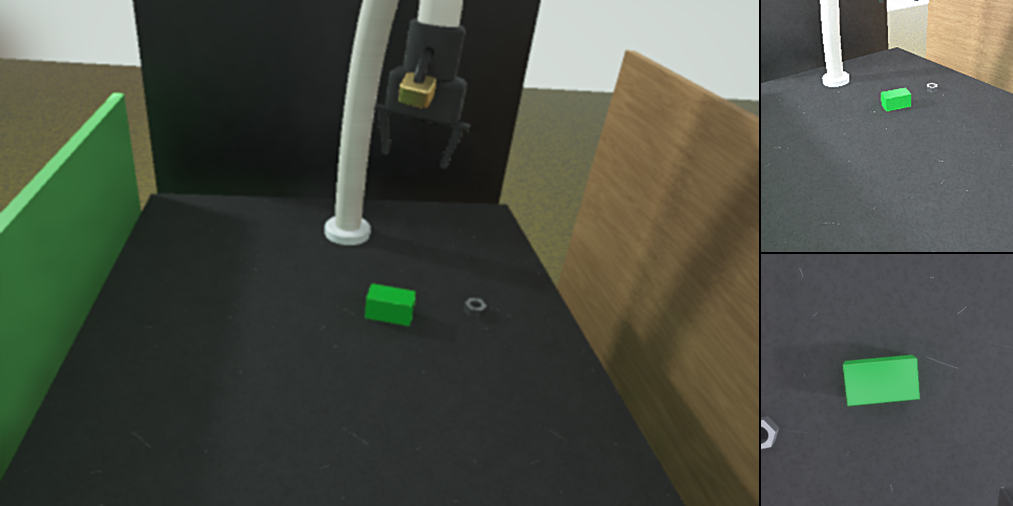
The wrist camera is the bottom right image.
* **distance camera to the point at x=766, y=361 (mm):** 378
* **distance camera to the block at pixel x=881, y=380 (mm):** 347
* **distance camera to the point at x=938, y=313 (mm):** 381
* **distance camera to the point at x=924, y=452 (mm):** 406
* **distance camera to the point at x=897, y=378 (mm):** 348
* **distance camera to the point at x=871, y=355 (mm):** 384
